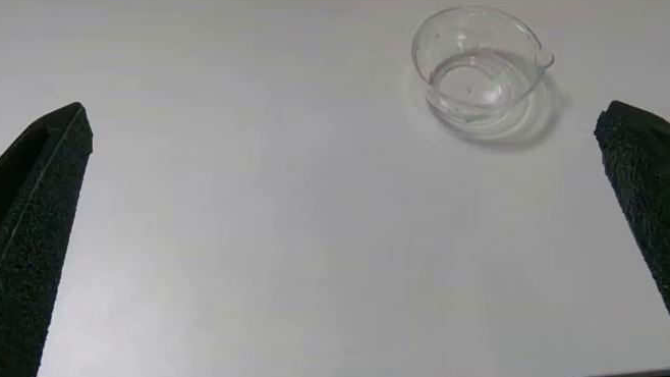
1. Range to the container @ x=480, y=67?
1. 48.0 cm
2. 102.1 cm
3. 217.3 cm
1
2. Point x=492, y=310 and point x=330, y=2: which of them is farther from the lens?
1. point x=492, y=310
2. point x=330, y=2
2
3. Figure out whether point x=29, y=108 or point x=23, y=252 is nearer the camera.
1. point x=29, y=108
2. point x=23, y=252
2
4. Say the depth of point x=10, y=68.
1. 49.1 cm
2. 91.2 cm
1
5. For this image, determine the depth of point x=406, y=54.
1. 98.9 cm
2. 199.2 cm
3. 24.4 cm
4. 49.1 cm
4
